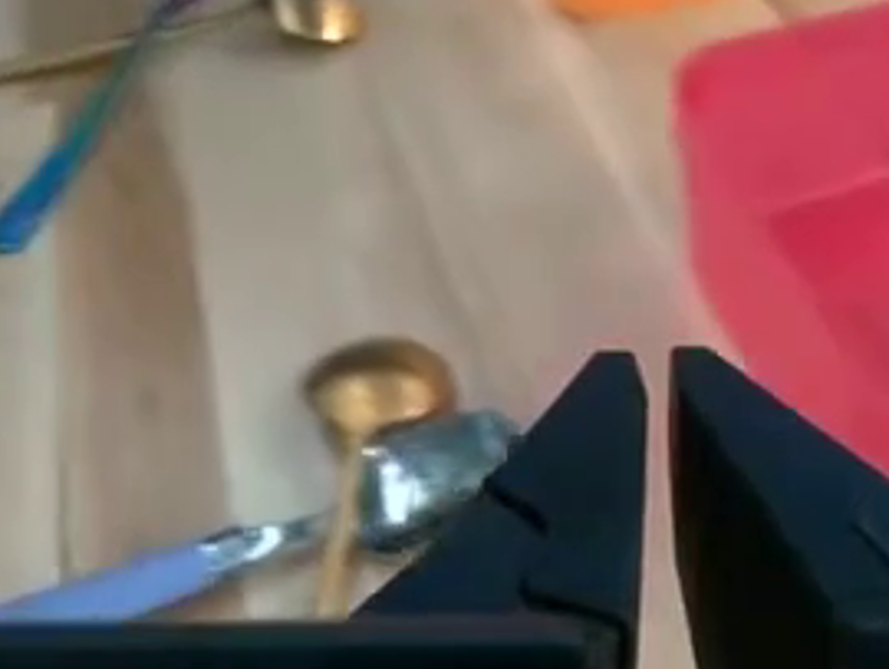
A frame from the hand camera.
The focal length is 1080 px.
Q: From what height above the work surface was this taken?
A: 25.5cm
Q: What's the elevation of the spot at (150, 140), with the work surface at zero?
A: 0.0cm
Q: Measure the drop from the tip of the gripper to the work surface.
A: 16.1cm
